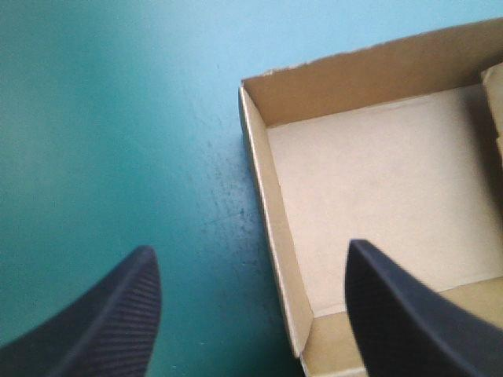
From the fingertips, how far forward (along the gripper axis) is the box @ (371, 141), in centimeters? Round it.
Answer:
24 cm.
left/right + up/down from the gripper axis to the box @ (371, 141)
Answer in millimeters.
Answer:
Right 114 mm / down 32 mm.
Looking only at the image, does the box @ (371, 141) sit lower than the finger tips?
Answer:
No.
